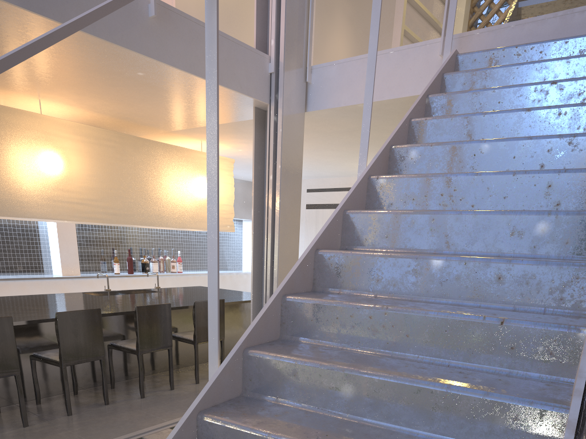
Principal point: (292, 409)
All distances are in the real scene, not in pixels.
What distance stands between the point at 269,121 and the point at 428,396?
68.3 inches

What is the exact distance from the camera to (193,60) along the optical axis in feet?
5.26

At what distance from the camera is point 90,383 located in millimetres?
2248

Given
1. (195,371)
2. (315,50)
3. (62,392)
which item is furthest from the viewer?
(315,50)

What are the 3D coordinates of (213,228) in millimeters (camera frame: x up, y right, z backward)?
(292, -129, -761)

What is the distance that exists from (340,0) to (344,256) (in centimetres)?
323

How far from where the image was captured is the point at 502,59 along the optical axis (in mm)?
1446

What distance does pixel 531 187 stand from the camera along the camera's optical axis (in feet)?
3.20

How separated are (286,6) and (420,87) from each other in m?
0.61

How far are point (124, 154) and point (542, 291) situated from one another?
2.23 m

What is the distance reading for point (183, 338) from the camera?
2.39 m

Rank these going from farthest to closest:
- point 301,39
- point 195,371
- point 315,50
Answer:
point 315,50 > point 195,371 > point 301,39

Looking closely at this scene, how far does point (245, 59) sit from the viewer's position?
177 centimetres

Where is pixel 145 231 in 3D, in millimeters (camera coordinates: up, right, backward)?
(1423, -1185, -3773)

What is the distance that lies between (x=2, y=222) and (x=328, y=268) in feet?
9.48

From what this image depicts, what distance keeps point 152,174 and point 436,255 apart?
209 cm

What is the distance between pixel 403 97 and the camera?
5.77 ft

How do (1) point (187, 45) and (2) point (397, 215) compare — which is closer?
(2) point (397, 215)

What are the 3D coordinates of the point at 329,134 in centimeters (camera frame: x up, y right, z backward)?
(140, 19, -240)

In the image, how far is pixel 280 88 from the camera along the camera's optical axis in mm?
1872

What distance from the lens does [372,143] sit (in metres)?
2.55

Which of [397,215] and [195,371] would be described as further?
[195,371]

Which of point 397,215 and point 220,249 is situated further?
point 220,249
